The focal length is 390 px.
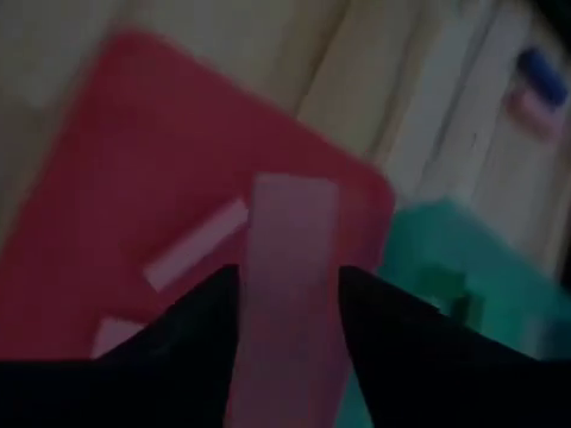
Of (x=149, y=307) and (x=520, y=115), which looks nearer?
(x=149, y=307)

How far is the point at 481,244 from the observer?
1.059 feet

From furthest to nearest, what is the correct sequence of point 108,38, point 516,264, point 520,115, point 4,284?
point 520,115
point 516,264
point 108,38
point 4,284

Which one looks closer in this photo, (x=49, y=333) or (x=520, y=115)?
(x=49, y=333)

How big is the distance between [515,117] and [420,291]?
24.5 centimetres

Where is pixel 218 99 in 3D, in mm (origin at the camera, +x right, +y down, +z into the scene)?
(-46, -78, 261)

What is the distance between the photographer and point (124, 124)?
0.228 m

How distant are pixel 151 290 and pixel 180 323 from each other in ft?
0.573

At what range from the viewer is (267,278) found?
104 mm

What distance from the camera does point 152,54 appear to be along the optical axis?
23.9 centimetres

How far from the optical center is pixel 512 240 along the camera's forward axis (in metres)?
0.425

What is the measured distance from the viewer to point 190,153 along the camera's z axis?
0.249m

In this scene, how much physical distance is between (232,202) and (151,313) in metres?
0.087

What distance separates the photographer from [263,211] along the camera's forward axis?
10.6 centimetres

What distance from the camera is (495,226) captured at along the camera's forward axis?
0.412 m

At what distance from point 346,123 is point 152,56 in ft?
0.518

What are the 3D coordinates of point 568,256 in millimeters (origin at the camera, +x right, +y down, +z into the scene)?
(331, 50, 480)
